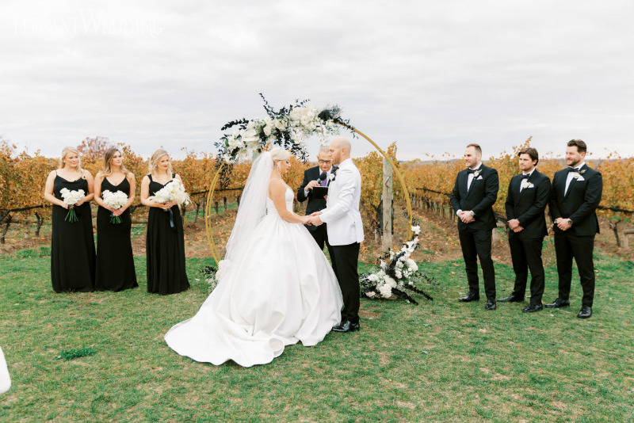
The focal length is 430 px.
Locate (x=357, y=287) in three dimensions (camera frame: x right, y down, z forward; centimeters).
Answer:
(48, 91, 517)

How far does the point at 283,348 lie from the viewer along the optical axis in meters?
4.47

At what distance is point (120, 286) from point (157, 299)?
0.97 meters

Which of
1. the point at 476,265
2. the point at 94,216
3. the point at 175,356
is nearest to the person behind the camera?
the point at 175,356

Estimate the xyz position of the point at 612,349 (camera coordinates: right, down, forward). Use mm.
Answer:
(3223, 1510, 4684)

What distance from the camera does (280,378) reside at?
3898 mm

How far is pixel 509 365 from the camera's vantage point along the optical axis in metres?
4.26

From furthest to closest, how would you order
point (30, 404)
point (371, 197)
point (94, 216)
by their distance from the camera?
1. point (94, 216)
2. point (371, 197)
3. point (30, 404)

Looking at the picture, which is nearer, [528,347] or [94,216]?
[528,347]

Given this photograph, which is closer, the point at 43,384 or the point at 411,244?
the point at 43,384

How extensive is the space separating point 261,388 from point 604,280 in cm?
727

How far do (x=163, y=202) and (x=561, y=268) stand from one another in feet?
19.6

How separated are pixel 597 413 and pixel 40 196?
45.1 feet

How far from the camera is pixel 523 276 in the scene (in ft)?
21.0

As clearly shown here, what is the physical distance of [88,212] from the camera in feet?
23.1

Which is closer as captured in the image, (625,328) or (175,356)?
(175,356)

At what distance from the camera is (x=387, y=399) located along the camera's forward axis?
11.6 ft

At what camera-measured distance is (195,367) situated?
4.10 meters

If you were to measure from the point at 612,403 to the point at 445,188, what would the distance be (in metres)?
13.9

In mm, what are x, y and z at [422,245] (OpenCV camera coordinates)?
(2968, 952, 12125)

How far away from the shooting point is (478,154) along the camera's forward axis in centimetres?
609

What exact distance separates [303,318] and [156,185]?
11.5ft

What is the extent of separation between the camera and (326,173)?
7141 mm
